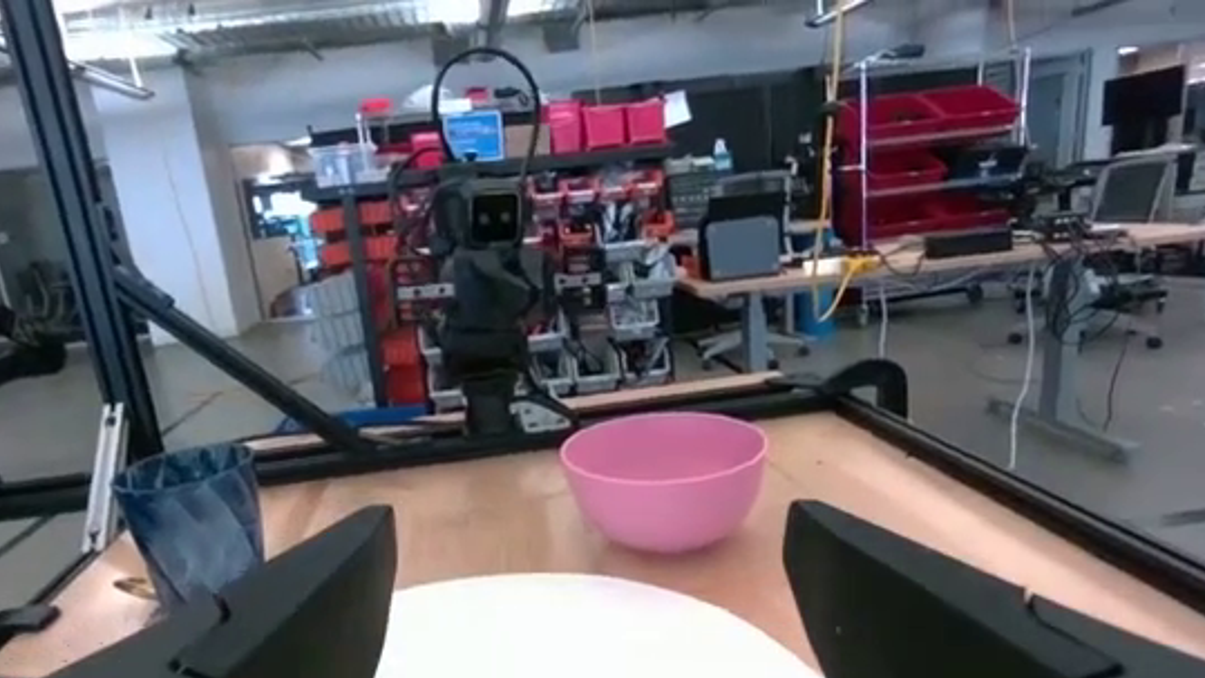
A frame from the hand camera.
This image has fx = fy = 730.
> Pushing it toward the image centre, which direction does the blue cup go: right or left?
right
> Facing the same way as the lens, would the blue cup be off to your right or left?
left
